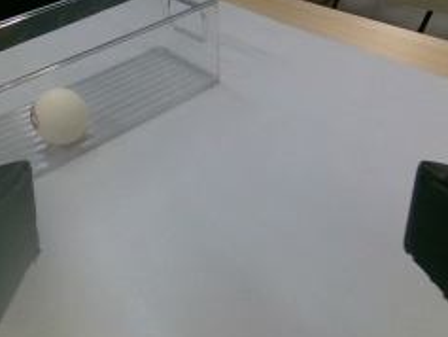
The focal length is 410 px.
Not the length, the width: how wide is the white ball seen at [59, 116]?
3.6 cm.
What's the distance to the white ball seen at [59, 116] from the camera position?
26.6 cm.
